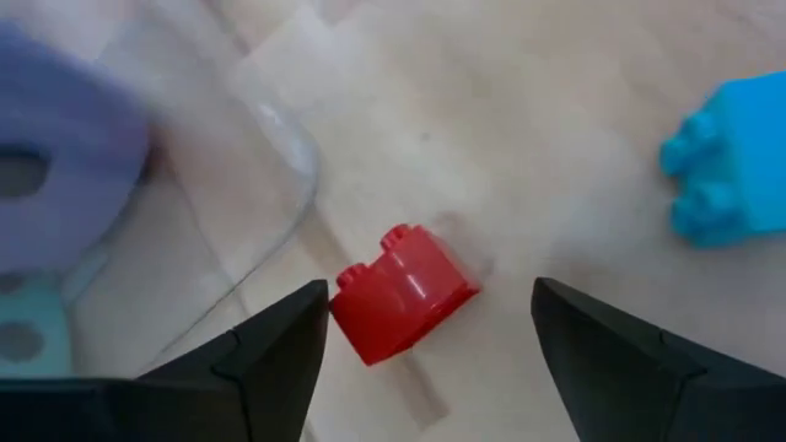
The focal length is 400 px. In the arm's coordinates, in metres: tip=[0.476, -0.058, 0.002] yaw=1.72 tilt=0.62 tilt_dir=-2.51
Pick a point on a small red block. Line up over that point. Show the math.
Small red block: at (403, 292)
Going straight down, the gripper lands at: (433, 294)
Error right in the picture: about -0.003 m
Error up in the picture: about 0.000 m
Picture right, in the arm's axes = (cos(yaw), sin(yaw)) = (cos(1.72), sin(1.72)) = (-0.149, 0.989)
Picture up, in the arm's axes = (-sin(yaw), cos(yaw)) = (-0.989, -0.149)
Move = error right * picture right + error up * picture up = -0.003 * (-0.149, 0.989) + 0.000 * (-0.989, -0.149) = (0.000, -0.003) m
New position = tip + move = (0.476, -0.058) + (0.000, -0.003) = (0.476, -0.061) m
Distance to move = sqrt(0.000^2 + (-0.003)^2) = 0.003 m
Lined up to begin with (within 0.02 m)? 0.003 < 0.02, so yes
